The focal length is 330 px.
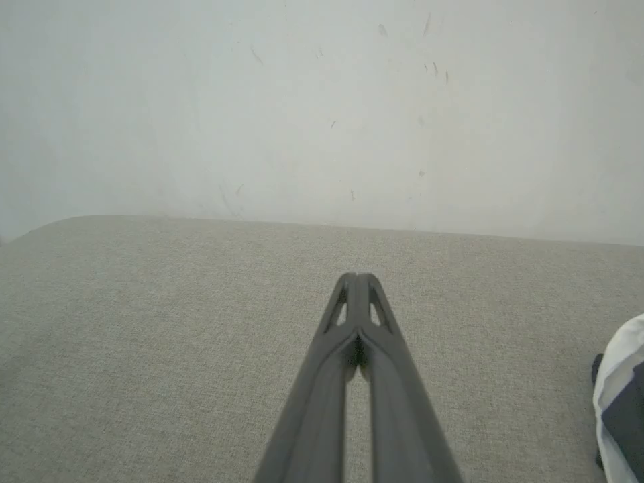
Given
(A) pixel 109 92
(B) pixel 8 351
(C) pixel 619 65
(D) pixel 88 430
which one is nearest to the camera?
(D) pixel 88 430

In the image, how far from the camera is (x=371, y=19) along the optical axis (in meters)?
0.477

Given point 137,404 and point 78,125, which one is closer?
point 137,404

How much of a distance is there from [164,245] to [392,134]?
0.383 m

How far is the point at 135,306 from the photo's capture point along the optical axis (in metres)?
0.346

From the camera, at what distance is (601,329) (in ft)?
0.866

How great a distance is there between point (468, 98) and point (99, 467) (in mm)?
587

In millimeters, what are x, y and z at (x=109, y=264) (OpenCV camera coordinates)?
(-253, 28, 422)

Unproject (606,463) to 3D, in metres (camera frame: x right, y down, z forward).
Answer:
(0.167, 0.132, 0.172)

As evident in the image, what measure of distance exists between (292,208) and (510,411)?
52.2 centimetres

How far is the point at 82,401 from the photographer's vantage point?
0.261 m

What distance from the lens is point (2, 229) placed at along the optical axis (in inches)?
36.61

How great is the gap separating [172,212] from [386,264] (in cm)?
54.0

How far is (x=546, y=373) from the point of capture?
23.1cm

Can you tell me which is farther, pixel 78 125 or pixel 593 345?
pixel 78 125

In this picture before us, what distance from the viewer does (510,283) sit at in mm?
330

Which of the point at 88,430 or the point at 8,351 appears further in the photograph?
the point at 8,351

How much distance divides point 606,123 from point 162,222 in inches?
27.30

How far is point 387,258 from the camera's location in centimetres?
38.5

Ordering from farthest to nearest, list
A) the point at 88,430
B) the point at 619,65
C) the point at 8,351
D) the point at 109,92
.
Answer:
the point at 109,92
the point at 619,65
the point at 8,351
the point at 88,430

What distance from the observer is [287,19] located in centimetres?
50.9

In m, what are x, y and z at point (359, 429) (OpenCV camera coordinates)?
(0.025, 0.122, 0.213)

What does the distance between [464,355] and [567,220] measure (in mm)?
445
